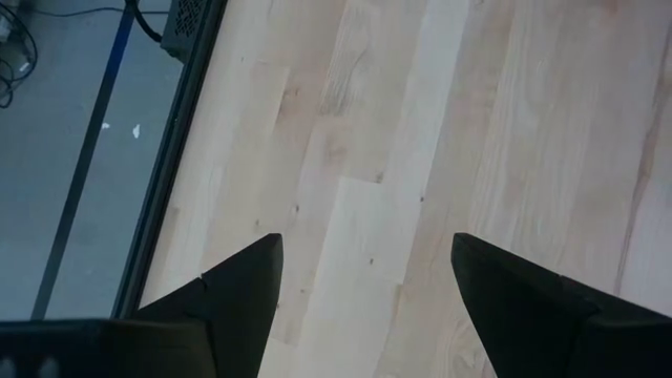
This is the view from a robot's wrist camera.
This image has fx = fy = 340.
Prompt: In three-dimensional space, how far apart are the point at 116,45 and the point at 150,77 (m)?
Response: Around 0.268 meters.

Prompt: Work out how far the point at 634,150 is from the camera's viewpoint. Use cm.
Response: Roughly 32.4 centimeters from the viewpoint.

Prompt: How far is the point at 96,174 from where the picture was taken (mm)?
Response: Close to 1486 millimeters.

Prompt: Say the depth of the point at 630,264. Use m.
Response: I'd say 0.313 meters.

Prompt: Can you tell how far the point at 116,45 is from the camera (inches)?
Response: Roughly 60.9 inches from the viewpoint.

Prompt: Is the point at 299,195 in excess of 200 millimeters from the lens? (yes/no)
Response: Yes.

